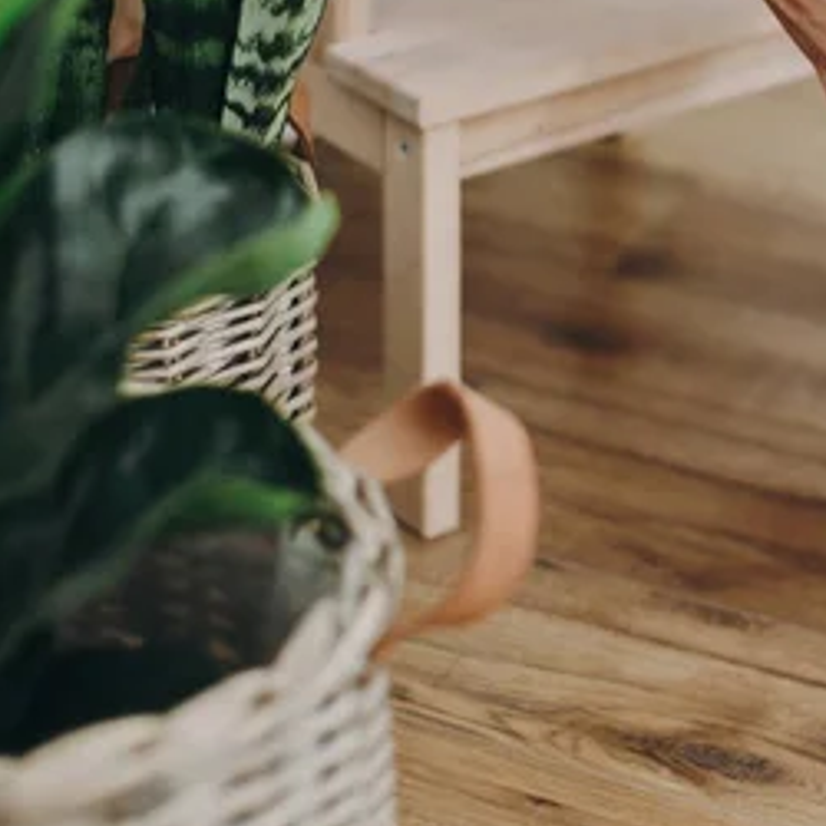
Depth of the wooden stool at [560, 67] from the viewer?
The photo places the wooden stool at [560, 67] at a depth of 182cm.
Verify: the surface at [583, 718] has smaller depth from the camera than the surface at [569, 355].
yes
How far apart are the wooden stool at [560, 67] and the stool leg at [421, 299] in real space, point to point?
In the real scene, the wooden stool at [560, 67] and the stool leg at [421, 299] are separated by 14cm, point to point.
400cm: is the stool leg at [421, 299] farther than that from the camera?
no
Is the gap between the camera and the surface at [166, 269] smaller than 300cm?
yes
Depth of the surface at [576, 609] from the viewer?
The depth at the surface at [576, 609] is 180cm.
